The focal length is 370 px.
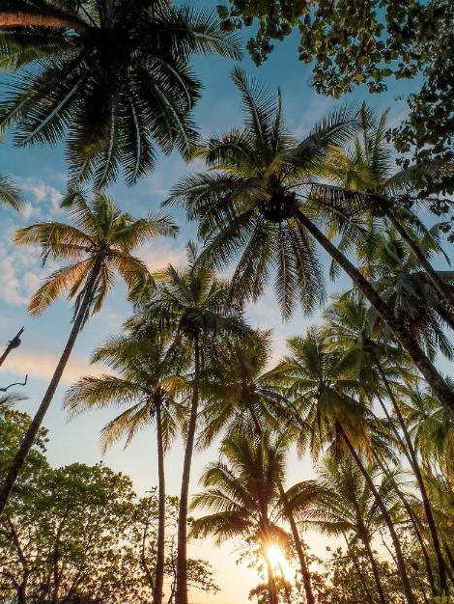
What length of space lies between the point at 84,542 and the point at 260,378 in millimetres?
10861

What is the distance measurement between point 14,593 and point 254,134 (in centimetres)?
2136

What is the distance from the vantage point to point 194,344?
1567cm

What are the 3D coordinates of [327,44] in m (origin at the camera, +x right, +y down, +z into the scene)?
(1.40, -3.57, 4.97)

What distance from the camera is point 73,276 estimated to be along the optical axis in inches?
567

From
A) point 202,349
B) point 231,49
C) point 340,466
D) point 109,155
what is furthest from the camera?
point 340,466

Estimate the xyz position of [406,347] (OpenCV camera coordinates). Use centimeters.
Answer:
(376, 94, 778)

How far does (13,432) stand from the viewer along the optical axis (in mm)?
13102

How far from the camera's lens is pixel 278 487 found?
1608 cm

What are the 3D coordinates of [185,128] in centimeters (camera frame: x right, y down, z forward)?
(-104, -445, 928)

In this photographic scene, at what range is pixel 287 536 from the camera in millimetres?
17316

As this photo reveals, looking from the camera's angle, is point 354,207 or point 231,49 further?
point 354,207

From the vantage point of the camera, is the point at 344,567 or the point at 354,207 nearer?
the point at 354,207

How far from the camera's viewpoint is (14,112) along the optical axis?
8.45 meters

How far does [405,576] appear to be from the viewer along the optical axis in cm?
1498

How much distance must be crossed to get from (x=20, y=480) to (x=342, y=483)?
1577 cm

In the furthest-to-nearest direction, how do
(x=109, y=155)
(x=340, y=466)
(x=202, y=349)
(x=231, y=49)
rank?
(x=340, y=466) → (x=202, y=349) → (x=109, y=155) → (x=231, y=49)

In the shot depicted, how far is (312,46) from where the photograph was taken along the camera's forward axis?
16.2 feet

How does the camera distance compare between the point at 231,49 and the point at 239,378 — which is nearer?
the point at 231,49

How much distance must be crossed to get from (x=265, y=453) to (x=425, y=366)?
10700mm

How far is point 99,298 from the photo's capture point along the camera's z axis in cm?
1518

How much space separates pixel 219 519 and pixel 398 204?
15561 mm

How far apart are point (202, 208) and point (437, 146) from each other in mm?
8522
